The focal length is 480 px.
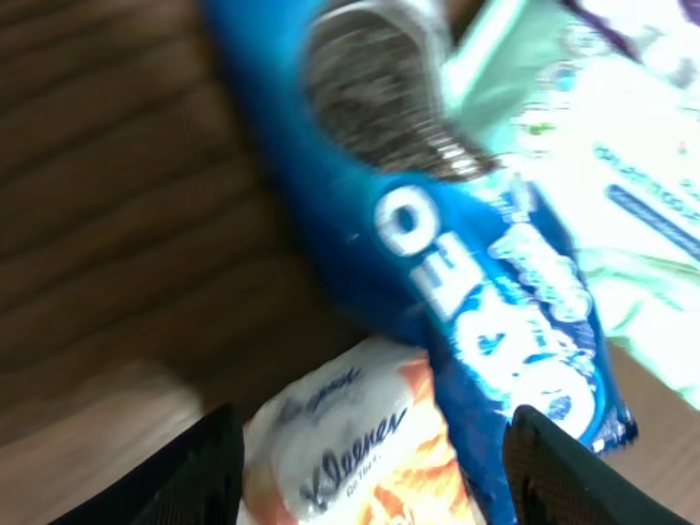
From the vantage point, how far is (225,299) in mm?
121

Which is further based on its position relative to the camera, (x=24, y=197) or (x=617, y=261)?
(x=617, y=261)

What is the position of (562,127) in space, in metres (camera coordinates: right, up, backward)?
(0.055, 0.035, -0.121)

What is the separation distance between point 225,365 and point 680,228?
131mm

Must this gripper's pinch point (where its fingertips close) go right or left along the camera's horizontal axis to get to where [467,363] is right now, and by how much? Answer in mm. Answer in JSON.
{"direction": "right", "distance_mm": 25}

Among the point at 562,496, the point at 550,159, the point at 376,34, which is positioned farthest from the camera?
the point at 550,159

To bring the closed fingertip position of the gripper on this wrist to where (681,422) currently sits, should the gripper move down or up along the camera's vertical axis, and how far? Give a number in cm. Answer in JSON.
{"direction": "down", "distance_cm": 3.3}

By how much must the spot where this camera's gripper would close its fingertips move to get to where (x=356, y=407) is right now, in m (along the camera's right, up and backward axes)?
(-0.002, 0.001, -0.013)

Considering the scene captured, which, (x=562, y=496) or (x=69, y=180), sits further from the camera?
(x=69, y=180)

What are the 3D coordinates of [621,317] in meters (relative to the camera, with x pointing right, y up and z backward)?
(0.078, -0.016, -0.132)

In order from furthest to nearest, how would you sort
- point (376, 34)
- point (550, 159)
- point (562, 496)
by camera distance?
point (550, 159) → point (376, 34) → point (562, 496)

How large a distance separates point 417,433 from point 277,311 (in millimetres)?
47

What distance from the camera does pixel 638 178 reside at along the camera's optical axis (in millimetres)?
126

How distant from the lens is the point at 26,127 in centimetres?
10.4

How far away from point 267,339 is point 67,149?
0.064 metres

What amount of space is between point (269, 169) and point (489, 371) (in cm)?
7.4

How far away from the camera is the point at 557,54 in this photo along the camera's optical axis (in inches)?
4.86

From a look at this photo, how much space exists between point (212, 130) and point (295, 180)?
0.086ft

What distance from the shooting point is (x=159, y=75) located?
112mm

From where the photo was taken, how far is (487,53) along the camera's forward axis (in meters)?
0.126

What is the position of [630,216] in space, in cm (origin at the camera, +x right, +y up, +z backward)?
(7.8, 1.3, -12.7)

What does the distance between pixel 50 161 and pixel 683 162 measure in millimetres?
160

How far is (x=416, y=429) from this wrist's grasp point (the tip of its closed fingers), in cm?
2.2

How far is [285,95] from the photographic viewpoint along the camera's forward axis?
3.86 inches

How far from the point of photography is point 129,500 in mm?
60

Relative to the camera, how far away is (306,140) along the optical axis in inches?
3.95
